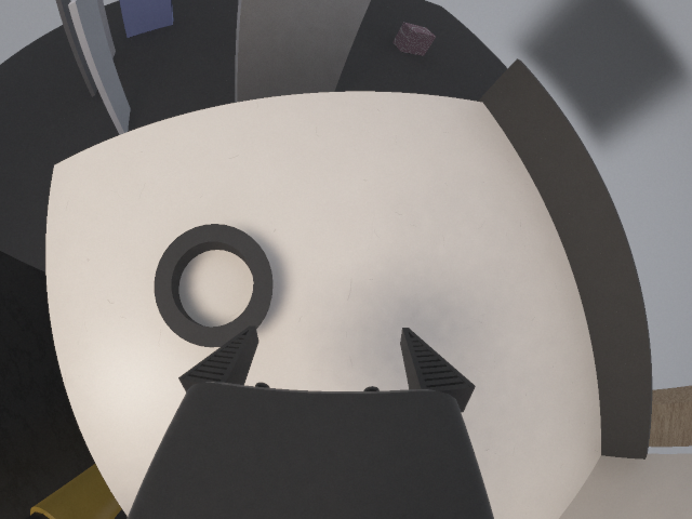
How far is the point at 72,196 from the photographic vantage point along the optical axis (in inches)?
7.89

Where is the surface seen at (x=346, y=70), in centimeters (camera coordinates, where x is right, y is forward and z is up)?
(0.4, 174.2, 146.8)

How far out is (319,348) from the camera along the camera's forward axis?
0.811 feet

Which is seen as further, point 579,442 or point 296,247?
point 579,442

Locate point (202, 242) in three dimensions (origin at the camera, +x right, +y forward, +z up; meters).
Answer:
(-0.129, 0.219, 0.015)

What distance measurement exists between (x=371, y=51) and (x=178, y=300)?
263.6cm

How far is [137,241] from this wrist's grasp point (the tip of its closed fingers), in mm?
233

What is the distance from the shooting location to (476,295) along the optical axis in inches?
12.63

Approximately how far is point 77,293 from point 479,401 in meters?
0.485

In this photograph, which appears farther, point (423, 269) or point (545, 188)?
point (545, 188)

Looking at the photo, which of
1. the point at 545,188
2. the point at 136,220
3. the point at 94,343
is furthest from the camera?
the point at 545,188

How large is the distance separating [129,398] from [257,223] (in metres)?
0.226

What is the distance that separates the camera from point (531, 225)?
407mm

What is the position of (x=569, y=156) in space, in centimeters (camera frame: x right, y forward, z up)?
(42.5, 36.2, 19.7)

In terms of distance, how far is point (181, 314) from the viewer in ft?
0.645

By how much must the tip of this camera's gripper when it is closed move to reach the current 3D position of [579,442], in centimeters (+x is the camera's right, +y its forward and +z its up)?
(49.9, 19.2, -34.9)

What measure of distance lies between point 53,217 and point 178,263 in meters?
0.214

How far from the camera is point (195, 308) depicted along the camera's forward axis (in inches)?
8.77

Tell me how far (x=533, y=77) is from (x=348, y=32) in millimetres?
1100

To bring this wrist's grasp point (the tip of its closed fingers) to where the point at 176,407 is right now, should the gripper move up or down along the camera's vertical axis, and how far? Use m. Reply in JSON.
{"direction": "down", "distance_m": 0.100}

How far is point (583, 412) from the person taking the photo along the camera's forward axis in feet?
1.115

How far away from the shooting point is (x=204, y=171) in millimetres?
262

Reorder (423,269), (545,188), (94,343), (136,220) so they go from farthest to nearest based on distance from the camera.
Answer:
(545,188) > (423,269) > (136,220) > (94,343)

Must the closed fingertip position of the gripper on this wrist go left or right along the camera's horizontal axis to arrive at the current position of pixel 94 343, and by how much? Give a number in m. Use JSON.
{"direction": "left", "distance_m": 0.243}

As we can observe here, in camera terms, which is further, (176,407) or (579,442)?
(579,442)

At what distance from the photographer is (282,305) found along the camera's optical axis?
24.9 cm

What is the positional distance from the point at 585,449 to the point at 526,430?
1.020 ft
